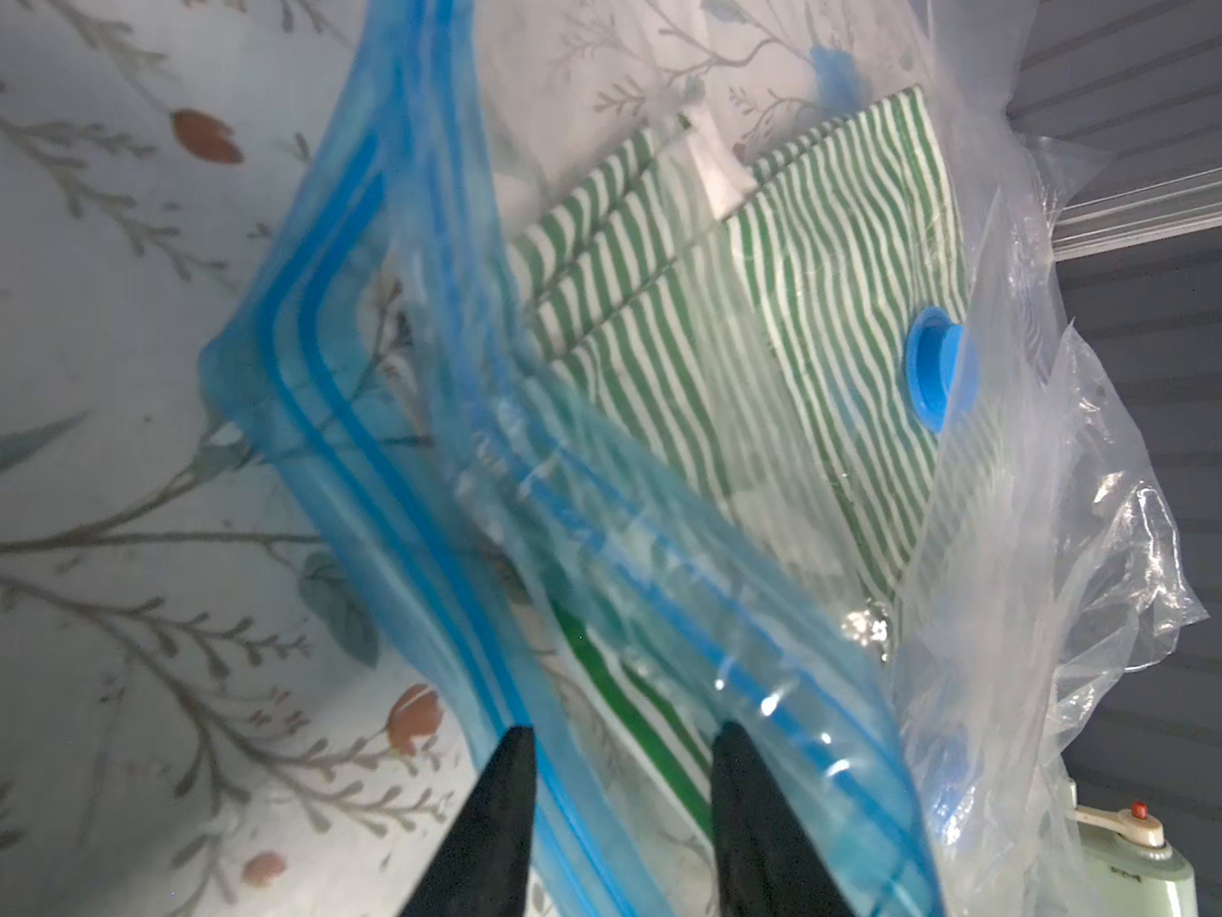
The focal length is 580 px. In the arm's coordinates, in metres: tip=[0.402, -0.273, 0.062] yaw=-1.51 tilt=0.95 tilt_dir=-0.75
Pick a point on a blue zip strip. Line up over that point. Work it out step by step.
Blue zip strip: pixel (352, 413)
Going straight down, the gripper lands at: (484, 698)
Gap right in the picture ≈ -0.031 m
Gap up in the picture ≈ 0.055 m
Picture right, in the arm's axes = (cos(yaw), sin(yaw)) = (cos(-1.51), sin(-1.51)) = (0.061, -0.998)
Picture up, in the arm's axes = (-sin(yaw), cos(yaw)) = (0.998, 0.061)
Move = gap right × picture right + gap up × picture up = -0.031 × (0.061, -0.998) + 0.055 × (0.998, 0.061) = (0.053, 0.034) m
Goal = tip + move = (0.402, -0.273) + (0.053, 0.034) = (0.455, -0.239) m
Length of the move = √(0.053² + 0.034²) = 0.063 m
Lined up already (within 0.02 m)? 0.063 ≥ 0.02, so no
